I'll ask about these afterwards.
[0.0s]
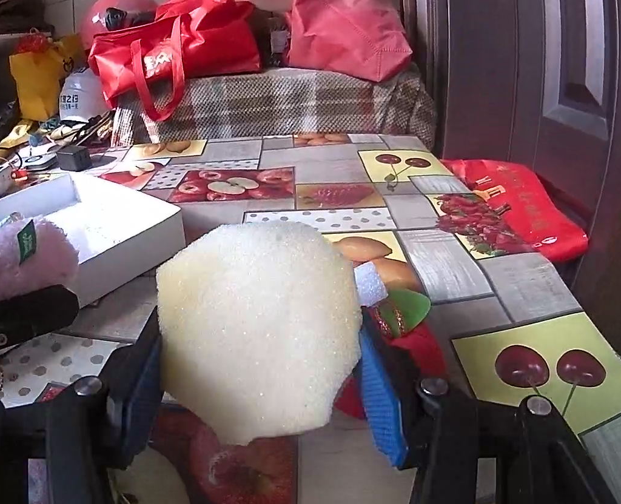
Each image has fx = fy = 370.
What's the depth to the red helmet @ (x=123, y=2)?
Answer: 73.4cm.
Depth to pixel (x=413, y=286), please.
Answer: 29.4cm.
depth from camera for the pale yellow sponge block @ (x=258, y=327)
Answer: 10.1cm.
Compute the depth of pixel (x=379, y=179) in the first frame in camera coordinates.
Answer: 50.6cm.
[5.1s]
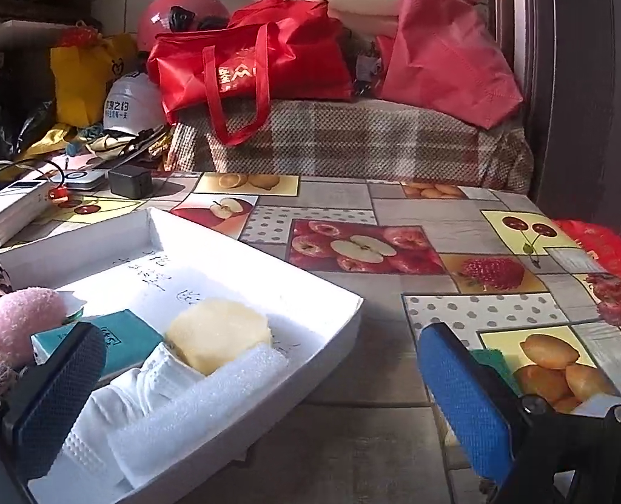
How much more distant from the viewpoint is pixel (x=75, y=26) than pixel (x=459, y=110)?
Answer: 13.3cm.
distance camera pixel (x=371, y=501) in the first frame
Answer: 14.7cm.
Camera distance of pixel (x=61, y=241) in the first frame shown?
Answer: 13.0cm.
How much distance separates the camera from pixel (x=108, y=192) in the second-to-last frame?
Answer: 39.3cm.
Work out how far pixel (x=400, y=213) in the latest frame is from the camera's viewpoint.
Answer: 49.2cm.
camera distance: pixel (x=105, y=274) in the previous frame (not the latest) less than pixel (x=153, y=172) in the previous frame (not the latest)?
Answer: Yes.
